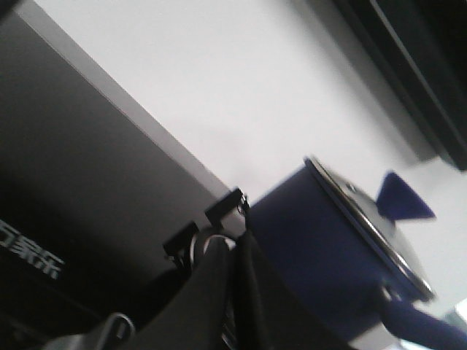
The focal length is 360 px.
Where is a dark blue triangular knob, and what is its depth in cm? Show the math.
Position in the image: (403, 199)
Opposite edges: (387, 219), (414, 192)
Apparent size = sqrt((414 - 387)**2 + (219 - 192)**2) = 38 px
Physical size ~ 3.3 cm
Distance from the camera = focal length * physical size / apparent size = 360 * 3.3 / 38 = 31.3 cm
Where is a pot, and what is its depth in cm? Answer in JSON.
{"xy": [314, 251], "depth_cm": 28.2}
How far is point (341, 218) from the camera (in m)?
0.281
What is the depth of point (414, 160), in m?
0.638
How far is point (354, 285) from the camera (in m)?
0.268
